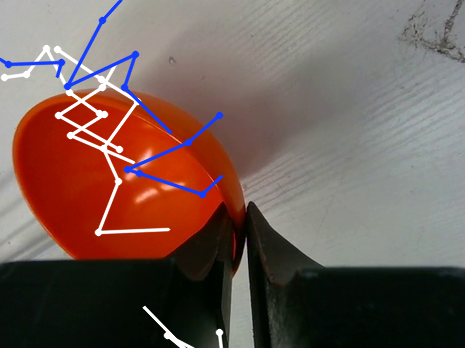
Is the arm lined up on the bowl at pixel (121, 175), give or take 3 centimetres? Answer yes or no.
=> no
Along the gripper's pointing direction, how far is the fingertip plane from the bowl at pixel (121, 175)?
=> 2.6 centimetres
